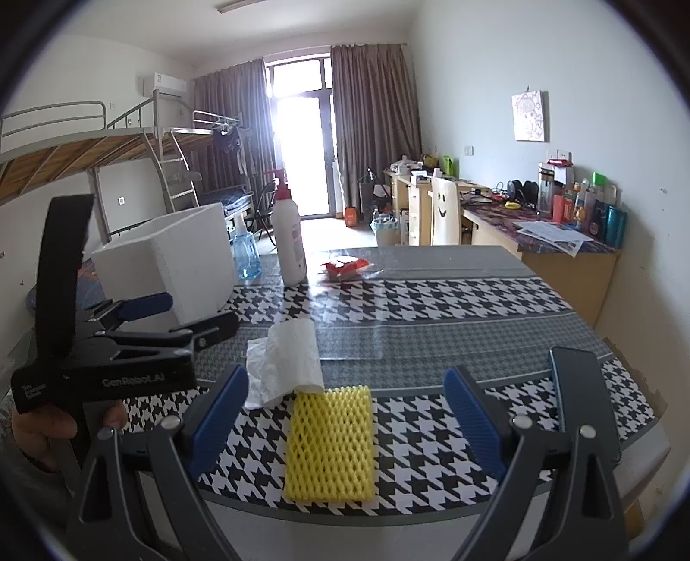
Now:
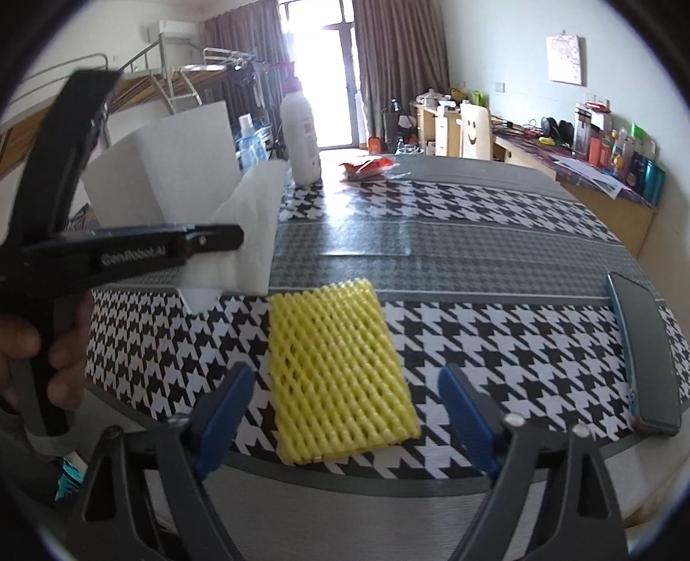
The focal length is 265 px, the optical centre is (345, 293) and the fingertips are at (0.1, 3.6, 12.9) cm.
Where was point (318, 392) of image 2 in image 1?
[316, 460]
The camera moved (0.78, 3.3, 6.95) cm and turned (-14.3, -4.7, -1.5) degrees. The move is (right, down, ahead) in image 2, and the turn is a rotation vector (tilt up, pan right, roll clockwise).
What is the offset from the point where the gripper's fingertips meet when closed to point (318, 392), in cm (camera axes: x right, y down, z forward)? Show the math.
In image 1: (316, 460)
Lens distortion: too large to triangulate
Depth: about 12.6 cm
Right of the camera: about -1.4 cm
Down from the camera: about 4.9 cm
From the fingertips = (right, down, depth) - fingertips = (-1.4, 4.9, 12.6) - (0.1, 3.6, 12.9) = (-1.5, 1.3, -0.3) cm
If I closed now, would that point be between the fingertips? maybe
